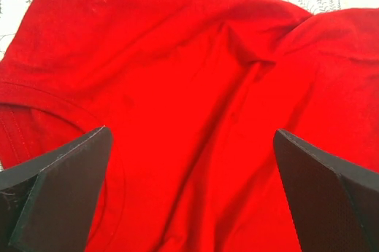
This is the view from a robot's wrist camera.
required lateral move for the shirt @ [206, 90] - right
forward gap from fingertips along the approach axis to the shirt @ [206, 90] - 13.1 centimetres
